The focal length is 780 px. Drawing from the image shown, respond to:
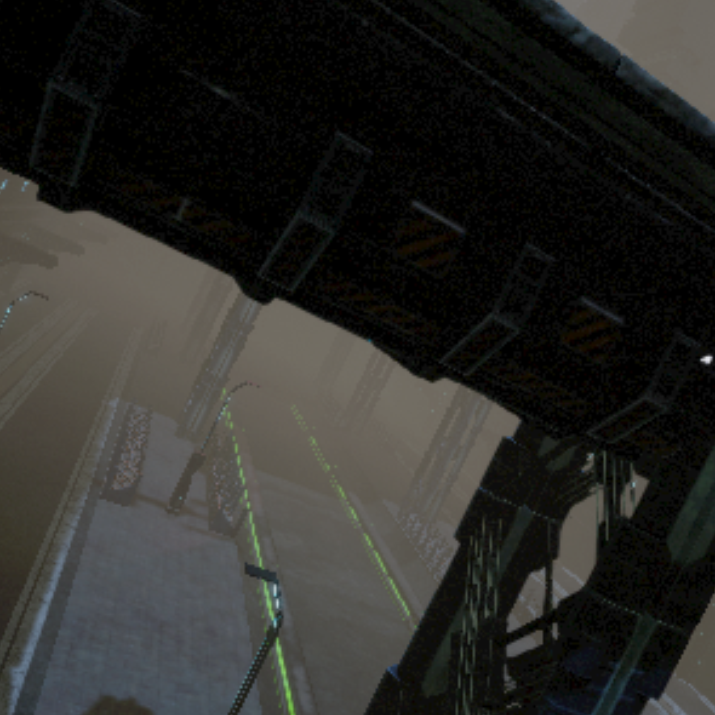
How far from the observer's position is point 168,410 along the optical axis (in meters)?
45.0

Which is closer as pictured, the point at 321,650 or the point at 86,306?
the point at 321,650

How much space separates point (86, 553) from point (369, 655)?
10314mm

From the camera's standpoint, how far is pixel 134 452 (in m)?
33.4

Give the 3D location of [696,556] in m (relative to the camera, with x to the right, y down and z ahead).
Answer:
(2.90, 1.70, 6.14)

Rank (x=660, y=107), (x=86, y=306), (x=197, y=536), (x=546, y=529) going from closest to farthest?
(x=660, y=107), (x=546, y=529), (x=197, y=536), (x=86, y=306)

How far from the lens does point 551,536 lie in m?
8.59

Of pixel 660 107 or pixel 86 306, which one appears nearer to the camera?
pixel 660 107

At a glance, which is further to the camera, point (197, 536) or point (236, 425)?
point (236, 425)

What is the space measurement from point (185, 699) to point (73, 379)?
1052 inches

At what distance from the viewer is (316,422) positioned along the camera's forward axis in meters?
65.7

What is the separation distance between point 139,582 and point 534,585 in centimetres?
2568

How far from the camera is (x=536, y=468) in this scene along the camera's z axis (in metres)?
8.08

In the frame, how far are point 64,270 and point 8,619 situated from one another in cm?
6444

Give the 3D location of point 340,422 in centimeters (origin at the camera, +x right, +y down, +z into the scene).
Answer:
(-85, 538, 6326)

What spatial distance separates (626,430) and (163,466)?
31630mm

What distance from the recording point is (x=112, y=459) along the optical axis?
32.2 m

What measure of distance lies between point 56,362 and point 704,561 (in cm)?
4270

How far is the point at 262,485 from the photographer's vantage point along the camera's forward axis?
42856 mm

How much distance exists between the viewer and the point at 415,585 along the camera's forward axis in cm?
3636

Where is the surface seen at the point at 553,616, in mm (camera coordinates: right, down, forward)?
(1794, 2349, 6708)

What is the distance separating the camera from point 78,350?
49752 millimetres

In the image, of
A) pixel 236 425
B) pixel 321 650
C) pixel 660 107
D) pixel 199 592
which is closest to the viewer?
pixel 660 107
